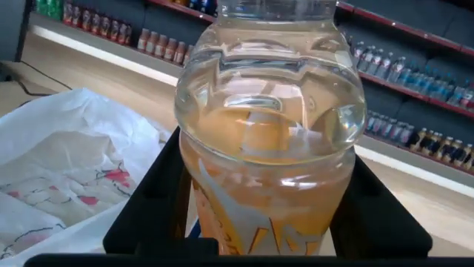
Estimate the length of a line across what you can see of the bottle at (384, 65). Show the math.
Real size ≈ 18.3 cm
Edge pixels: (379, 77), (391, 53)
Size in pixels = √((391 - 379)² + (77 - 53)²) = 27 px
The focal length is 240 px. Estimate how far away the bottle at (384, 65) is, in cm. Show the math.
Distance from the camera = focal length · real size / size in pixels = 240 · 18.3 / 27 = 162.7 cm
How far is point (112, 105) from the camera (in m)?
0.475
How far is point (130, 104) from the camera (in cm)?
66.5
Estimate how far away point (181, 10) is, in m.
1.857
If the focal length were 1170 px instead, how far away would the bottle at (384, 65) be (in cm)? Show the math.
Distance from the camera = focal length · real size / size in pixels = 1170 · 18.3 / 27 = 793.0 cm
